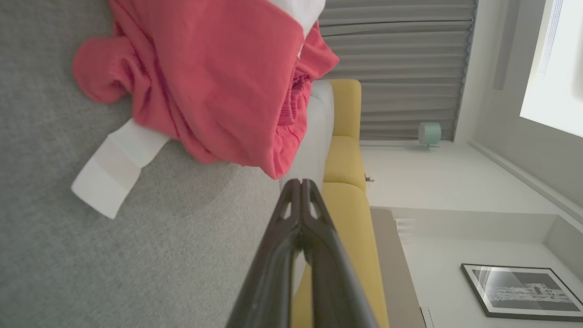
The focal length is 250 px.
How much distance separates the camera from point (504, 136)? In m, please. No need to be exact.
roughly 2.50 m

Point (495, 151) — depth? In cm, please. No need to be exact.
roughly 264 cm

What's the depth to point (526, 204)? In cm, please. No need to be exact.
roughly 185 cm

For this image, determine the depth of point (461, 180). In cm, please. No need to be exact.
roughly 224 cm

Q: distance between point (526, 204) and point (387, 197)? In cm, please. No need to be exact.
roughly 109 cm

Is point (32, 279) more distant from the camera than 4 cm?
yep

